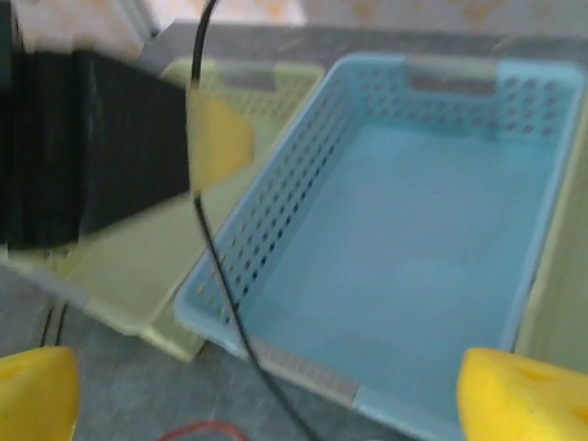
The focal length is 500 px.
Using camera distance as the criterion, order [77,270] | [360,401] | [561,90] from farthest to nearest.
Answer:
[77,270]
[561,90]
[360,401]

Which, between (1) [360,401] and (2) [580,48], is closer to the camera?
(1) [360,401]

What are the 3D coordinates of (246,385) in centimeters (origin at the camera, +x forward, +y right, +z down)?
(39.0, -3.7, 12.4)

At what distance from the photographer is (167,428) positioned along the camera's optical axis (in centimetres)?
38.6

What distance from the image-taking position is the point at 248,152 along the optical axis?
0.18 metres

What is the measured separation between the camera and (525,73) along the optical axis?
1.306ft

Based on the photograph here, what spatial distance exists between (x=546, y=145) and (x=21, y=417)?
455mm

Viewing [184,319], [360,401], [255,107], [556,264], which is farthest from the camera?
[255,107]

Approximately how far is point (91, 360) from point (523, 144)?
0.42 metres

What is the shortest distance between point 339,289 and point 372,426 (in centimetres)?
10.7

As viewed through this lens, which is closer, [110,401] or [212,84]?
[110,401]

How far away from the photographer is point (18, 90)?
0.13 meters

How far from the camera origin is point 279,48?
68.0 centimetres

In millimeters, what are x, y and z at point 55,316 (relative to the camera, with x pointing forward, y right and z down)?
(484, -232, 94)

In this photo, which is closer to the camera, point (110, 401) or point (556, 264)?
point (556, 264)

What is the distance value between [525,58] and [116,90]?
0.50 m

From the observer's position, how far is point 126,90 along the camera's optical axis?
0.15 meters

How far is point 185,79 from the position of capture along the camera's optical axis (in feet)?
1.88

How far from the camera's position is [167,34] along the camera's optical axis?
2.658ft

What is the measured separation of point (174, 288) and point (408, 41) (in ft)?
1.40

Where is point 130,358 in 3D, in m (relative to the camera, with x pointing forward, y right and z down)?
(0.434, -0.141, 0.118)

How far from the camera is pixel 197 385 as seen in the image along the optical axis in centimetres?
40.1

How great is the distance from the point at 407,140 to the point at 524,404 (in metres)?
0.44
